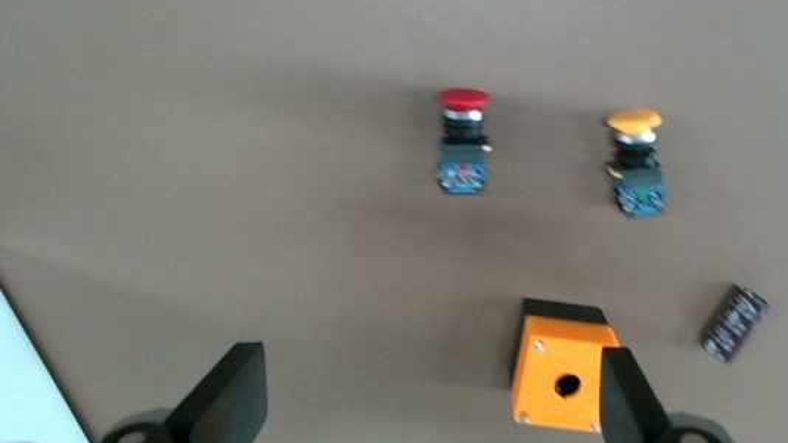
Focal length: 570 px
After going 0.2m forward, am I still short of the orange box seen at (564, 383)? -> Yes
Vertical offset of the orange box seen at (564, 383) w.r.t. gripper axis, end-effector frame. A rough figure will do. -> Down: 0.16m
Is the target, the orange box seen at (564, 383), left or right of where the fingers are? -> Right
